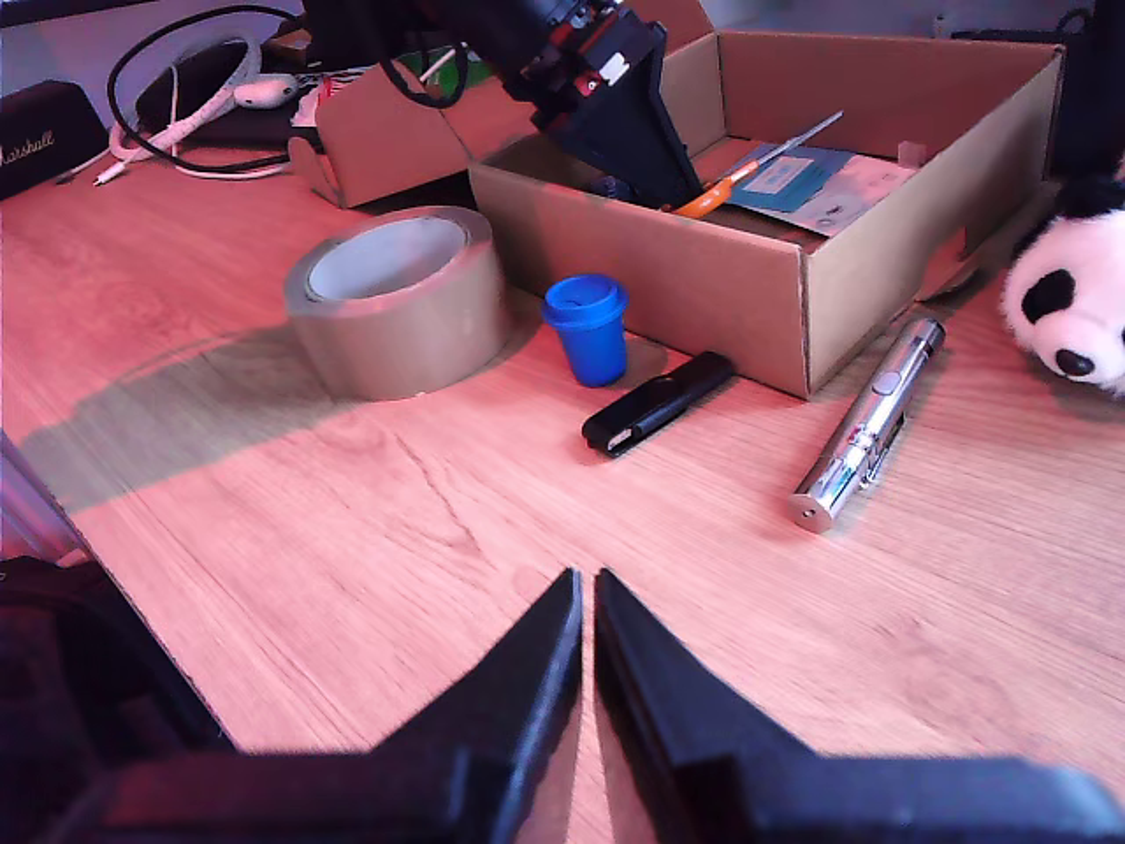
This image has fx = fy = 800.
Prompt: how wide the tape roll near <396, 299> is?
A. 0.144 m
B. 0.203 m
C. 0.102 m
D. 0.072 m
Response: C

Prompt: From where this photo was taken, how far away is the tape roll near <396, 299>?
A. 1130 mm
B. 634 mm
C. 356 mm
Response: C

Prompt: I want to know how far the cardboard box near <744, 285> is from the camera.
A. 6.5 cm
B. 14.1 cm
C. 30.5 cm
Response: C

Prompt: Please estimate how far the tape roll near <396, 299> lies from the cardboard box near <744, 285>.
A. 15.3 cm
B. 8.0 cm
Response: A

